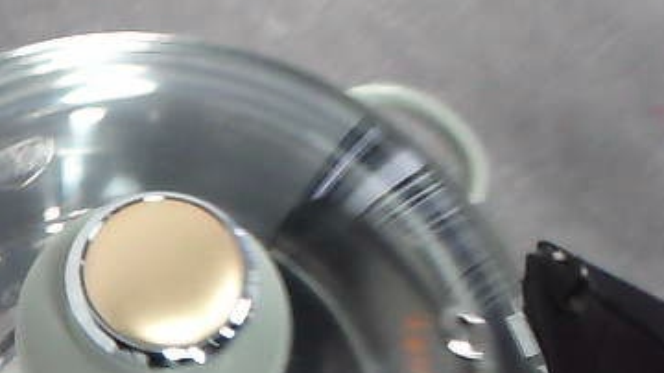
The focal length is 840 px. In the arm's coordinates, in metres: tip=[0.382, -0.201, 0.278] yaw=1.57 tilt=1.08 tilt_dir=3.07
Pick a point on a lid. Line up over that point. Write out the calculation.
Lid: pixel (240, 320)
Where the gripper would land: below the image
Offset right in the image ≈ 0.008 m
Offset up in the image ≈ 0.028 m
Image right, in the arm's axes = (cos(yaw), sin(yaw)) = (cos(1.57), sin(1.57)) = (0.001, 1.000)
Image up, in the arm's axes = (-sin(yaw), cos(yaw)) = (-1.000, 0.001)
Move = offset right × image right + offset up × image up = 0.008 × (0.001, 1.000) + 0.028 × (-1.000, 0.001) = (-0.028, 0.008) m
Goal = tip + move = (0.382, -0.201) + (-0.028, 0.008) = (0.354, -0.193) m
Length of the move = √((-0.028)² + 0.008²) = 0.029 m
Lined up before the move (within 0.02 m)? 0.029 ≥ 0.02, so no
